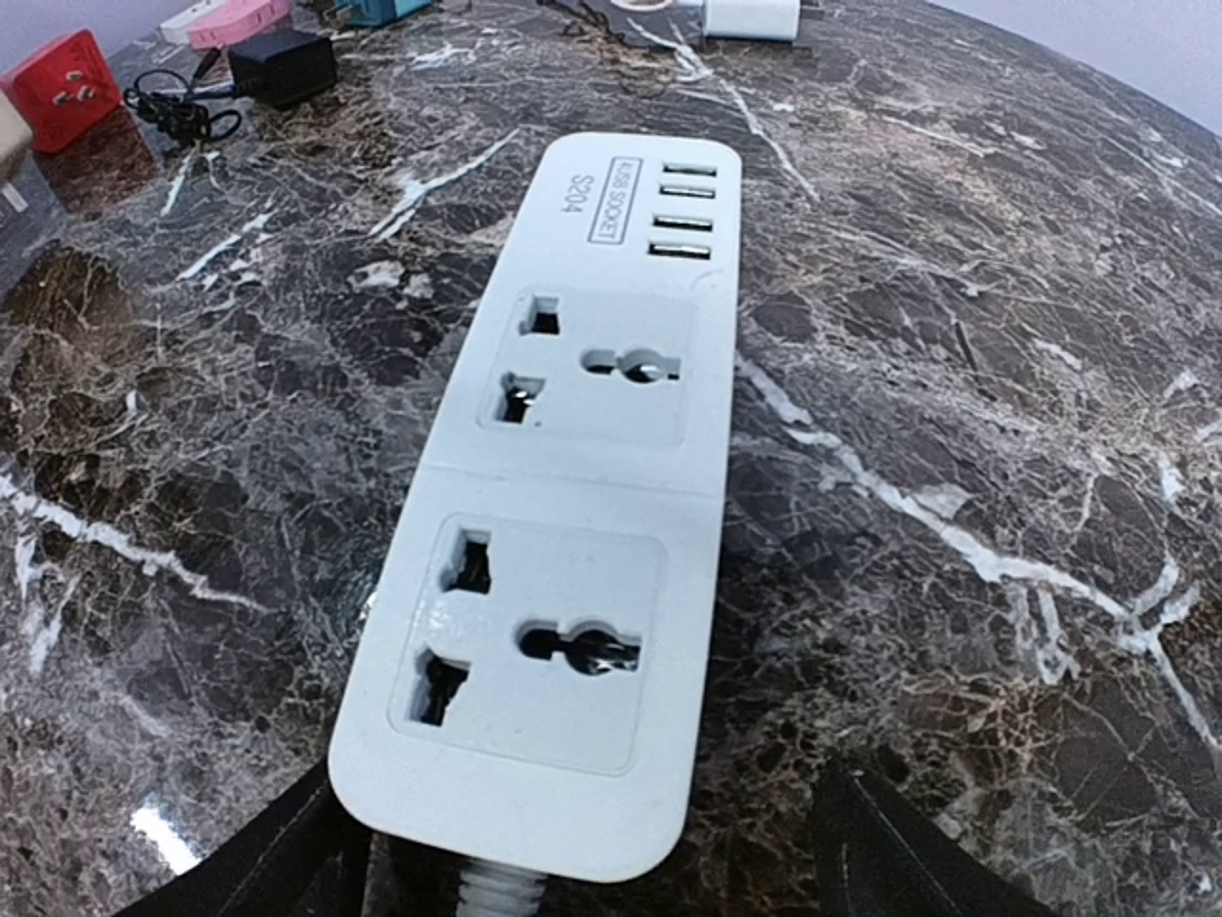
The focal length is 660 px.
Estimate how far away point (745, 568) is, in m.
0.122
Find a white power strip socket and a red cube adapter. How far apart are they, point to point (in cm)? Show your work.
White power strip socket: at (516, 730), depth ≈ 7.9 cm
Red cube adapter: at (73, 104), depth ≈ 26.9 cm
Offset in the image plane ≈ 39.5 cm
Depth offset = 26.9 − 7.9 = 19.0 cm
Distance = √(offset in the image plane² + depth offset²) = √(39.5² + 19.0²) = 43.8 cm
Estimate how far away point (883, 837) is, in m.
0.069
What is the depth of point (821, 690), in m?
0.109
